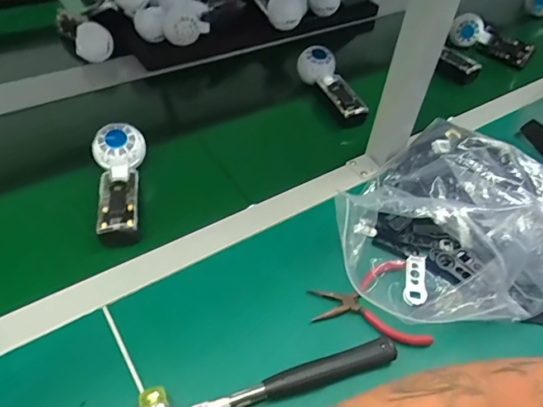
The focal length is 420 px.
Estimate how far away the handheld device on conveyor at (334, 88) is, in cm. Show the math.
Edges: (305, 48), (355, 126)
Real size ≈ 15.3 cm
Size in the image = √((355 - 305)² + (126 - 48)²) = 93 px
Depth = focal length · real size / size in the image = 420 · 15.3 / 93 = 69.1 cm
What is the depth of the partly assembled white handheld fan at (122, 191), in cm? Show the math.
Edges: (118, 123), (118, 246)
Real size ≈ 15.0 cm
Size in the image = 246 - 123 = 123 px
Depth = focal length · real size / size in the image = 420 · 15.0 / 123 = 51.2 cm
